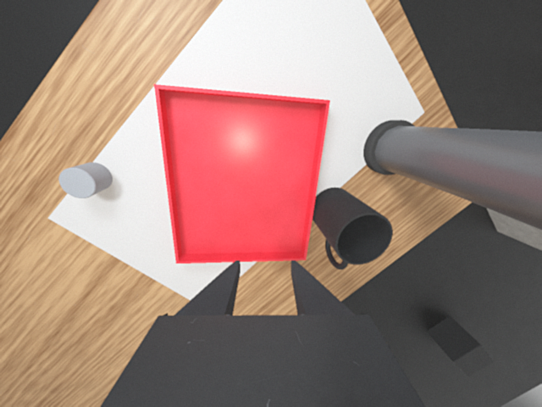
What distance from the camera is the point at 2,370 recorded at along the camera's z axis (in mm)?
431

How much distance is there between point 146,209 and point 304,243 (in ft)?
0.927

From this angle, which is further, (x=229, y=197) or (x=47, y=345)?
(x=47, y=345)

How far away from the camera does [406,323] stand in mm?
1744

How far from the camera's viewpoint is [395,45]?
0.997 ft

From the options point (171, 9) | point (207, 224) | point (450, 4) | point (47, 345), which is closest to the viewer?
point (171, 9)

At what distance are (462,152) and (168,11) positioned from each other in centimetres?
37.2

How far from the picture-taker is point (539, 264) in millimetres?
1684

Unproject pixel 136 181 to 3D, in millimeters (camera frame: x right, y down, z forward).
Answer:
(-212, -35, 326)

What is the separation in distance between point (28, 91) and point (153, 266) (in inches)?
42.51

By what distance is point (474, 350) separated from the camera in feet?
5.133

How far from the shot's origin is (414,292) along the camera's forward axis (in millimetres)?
1613

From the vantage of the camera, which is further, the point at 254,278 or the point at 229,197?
the point at 254,278

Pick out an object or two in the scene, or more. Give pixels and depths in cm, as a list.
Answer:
- mug [357,234]: 35.3 cm
- tray [240,172]: 33.9 cm
- cylinder [85,180]: 27.7 cm

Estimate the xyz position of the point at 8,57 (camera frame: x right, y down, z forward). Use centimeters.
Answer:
(-102.7, -57.1, 80.4)

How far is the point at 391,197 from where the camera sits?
39.9 cm

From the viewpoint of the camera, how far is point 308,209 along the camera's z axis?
1.208 feet

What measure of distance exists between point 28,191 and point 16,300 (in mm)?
228
